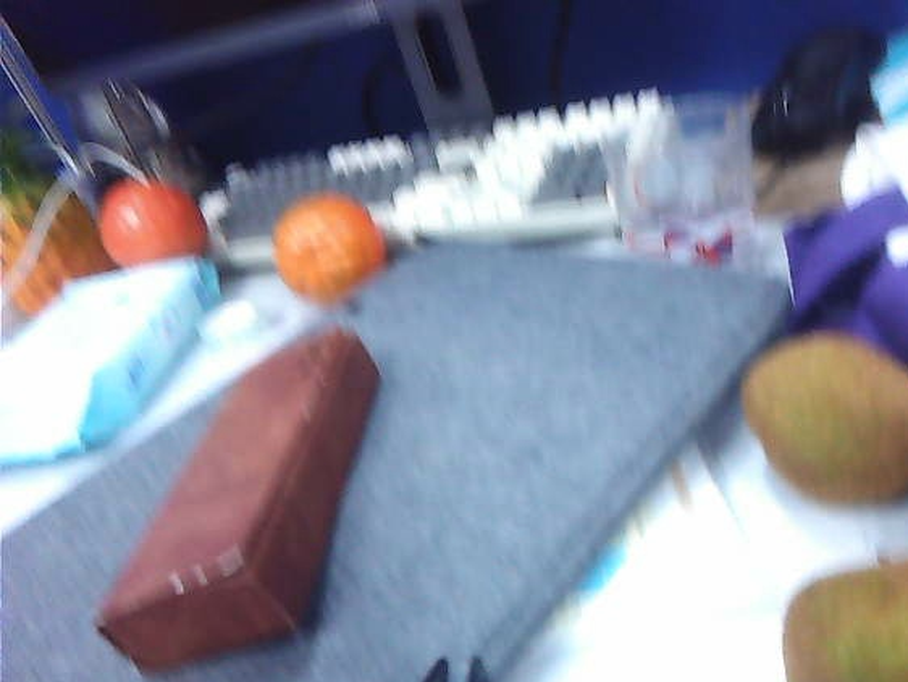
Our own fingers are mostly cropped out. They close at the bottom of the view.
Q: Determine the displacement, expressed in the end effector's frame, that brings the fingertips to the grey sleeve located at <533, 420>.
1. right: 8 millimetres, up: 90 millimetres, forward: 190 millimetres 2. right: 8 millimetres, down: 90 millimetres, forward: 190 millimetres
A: 2.
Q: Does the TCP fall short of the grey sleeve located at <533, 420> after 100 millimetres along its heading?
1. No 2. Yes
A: 2.
